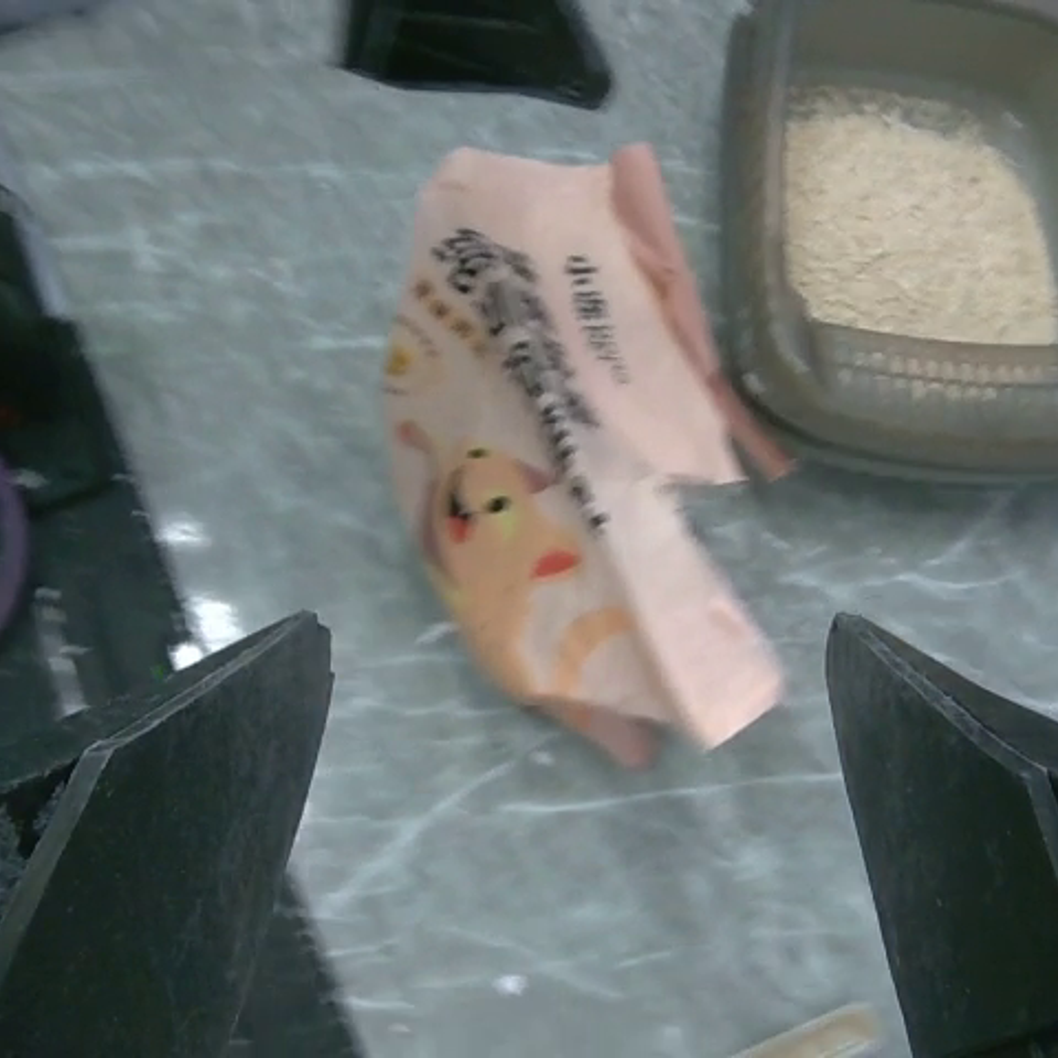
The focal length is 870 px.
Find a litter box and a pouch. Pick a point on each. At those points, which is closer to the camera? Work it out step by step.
Litter box: at (959, 347), depth ≈ 48.3 cm
Pouch: at (558, 395), depth ≈ 33.8 cm
Comparison: 33.8 < 48.3
Closer: pouch
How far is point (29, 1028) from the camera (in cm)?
7.6
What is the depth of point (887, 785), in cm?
11.6
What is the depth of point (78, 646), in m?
0.45
